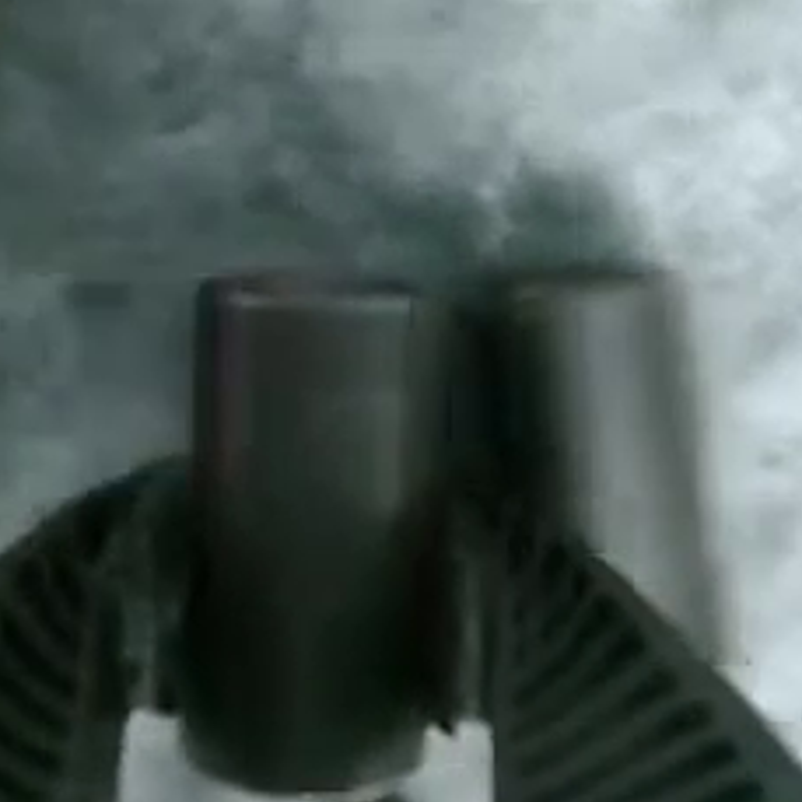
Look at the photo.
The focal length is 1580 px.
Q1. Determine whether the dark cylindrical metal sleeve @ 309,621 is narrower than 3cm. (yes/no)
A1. Yes.

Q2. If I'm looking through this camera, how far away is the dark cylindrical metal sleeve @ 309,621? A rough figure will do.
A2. 0.11m.

